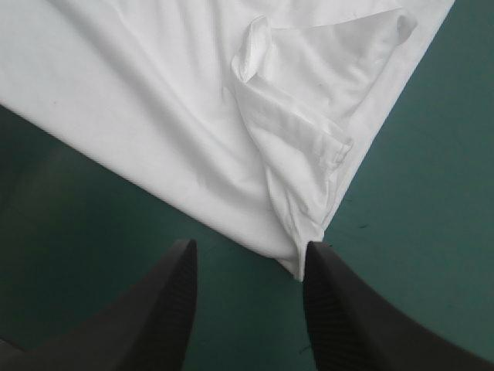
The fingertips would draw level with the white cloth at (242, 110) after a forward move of 20 centimetres.
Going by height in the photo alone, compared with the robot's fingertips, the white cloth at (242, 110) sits higher.
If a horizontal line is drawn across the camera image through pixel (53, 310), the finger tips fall above it.
